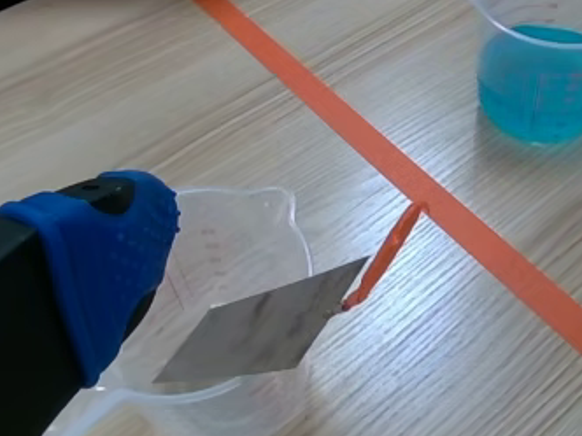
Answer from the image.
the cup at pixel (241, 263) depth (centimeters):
31.0
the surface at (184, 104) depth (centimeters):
45.3
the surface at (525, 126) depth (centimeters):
37.8
